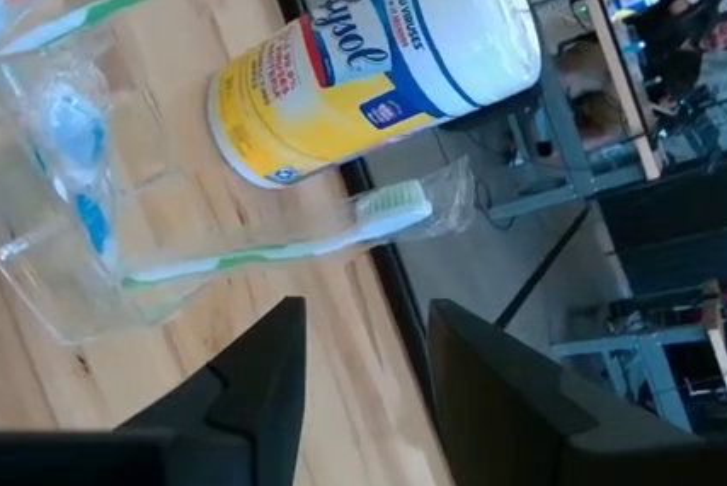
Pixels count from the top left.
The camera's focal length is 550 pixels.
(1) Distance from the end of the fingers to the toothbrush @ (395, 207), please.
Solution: Around 10.9cm, I'd say.
